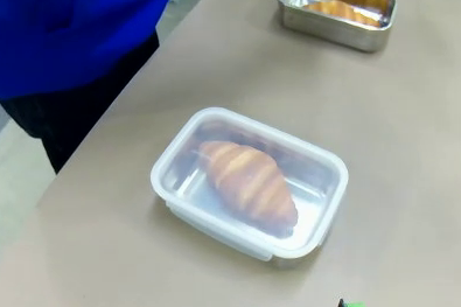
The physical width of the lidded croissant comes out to 2.9 in.
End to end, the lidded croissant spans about 5.3 in.
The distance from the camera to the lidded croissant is 18.1 in.
